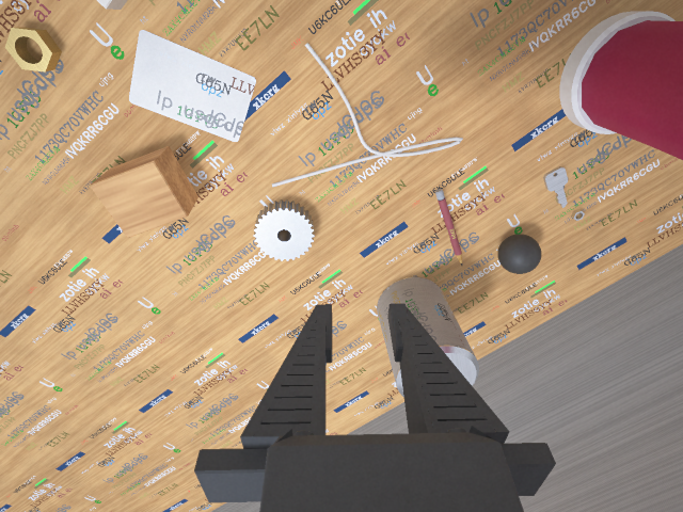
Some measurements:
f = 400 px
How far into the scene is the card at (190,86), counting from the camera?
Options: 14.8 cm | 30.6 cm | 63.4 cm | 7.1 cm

30.6 cm

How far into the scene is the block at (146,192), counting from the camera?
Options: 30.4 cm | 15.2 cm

30.4 cm

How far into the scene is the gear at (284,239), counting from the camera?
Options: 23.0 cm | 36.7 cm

36.7 cm

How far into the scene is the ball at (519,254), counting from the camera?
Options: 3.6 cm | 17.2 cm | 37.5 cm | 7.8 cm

37.5 cm

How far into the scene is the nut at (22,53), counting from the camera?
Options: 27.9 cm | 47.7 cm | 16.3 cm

27.9 cm

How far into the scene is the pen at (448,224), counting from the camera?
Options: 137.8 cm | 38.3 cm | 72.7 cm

38.3 cm

